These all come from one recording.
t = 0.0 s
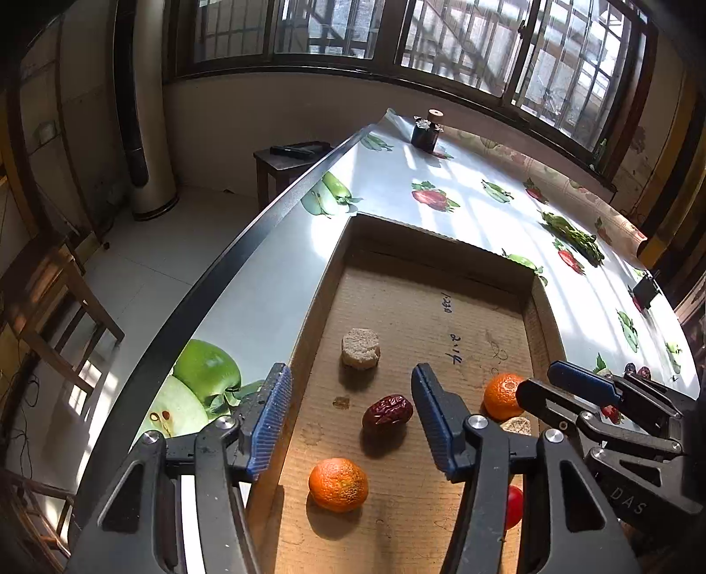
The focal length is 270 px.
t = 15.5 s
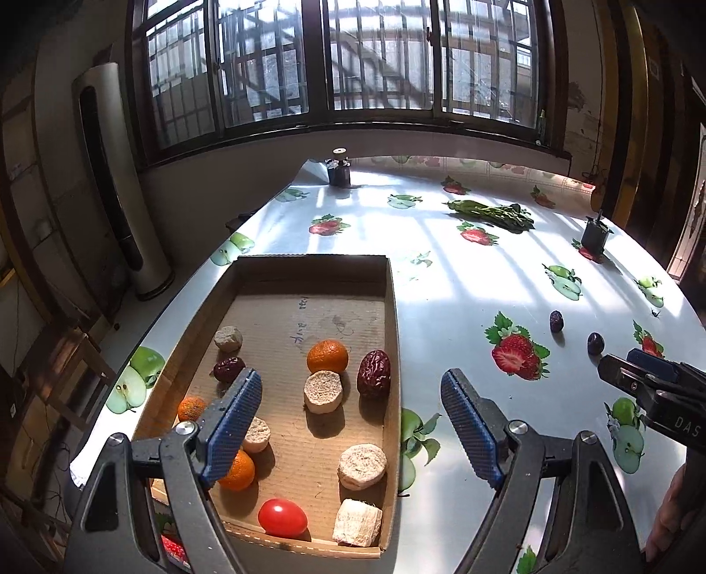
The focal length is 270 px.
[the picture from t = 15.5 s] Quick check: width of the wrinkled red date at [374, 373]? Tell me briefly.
About 2.6 centimetres, judging by the image.

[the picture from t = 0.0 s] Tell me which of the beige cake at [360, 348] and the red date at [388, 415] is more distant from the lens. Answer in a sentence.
The beige cake is further away.

